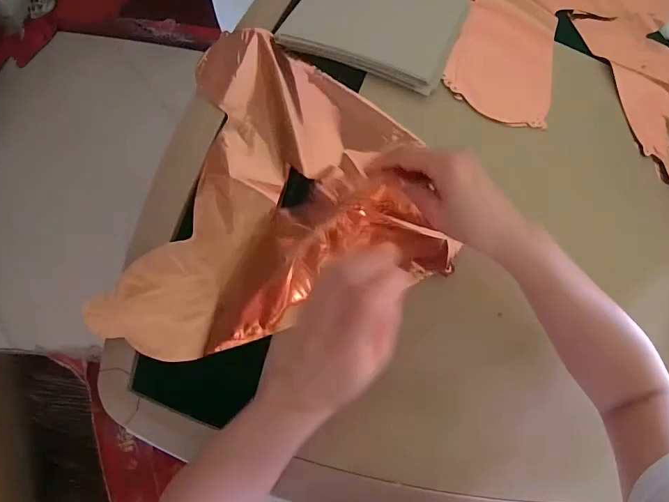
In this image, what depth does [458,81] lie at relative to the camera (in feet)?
1.56

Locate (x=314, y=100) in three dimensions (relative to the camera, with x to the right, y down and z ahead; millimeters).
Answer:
(-25, -159, 441)

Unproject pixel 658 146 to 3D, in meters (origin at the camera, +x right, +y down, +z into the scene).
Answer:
(0.447, -0.146, 0.461)

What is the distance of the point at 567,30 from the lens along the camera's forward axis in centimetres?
51.3

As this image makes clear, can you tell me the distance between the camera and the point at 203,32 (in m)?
1.28

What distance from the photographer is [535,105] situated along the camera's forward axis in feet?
1.54

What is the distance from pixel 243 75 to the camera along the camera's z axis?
1.551ft

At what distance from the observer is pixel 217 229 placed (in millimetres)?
442

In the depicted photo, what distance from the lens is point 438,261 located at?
0.43 metres

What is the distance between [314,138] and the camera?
425 millimetres

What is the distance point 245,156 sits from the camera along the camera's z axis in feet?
1.48

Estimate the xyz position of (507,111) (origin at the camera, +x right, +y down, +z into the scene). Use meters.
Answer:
(0.205, -0.169, 0.468)
